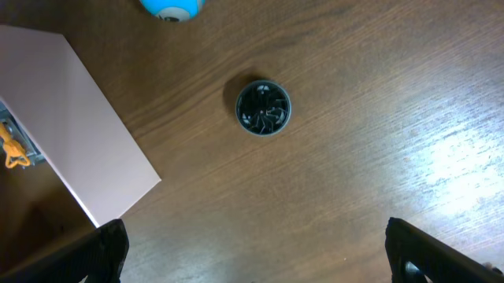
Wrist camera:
**Question:** How would you describe where the blue ball at (179, 14) is, relative to the fingers, on all three gripper axes? Roughly is fine.
**Answer:** left 59 millimeters, up 79 millimeters and forward 161 millimeters

**Question:** How far do I need to slide sideways to line up with the yellow toy at (14, 150)? Roughly is fine.
**Answer:** left 208 millimeters

**Question:** How far does the hand need to go straight ahead to be even with the yellow toy at (14, 150)? Roughly is fine.
**Answer:** 126 millimeters

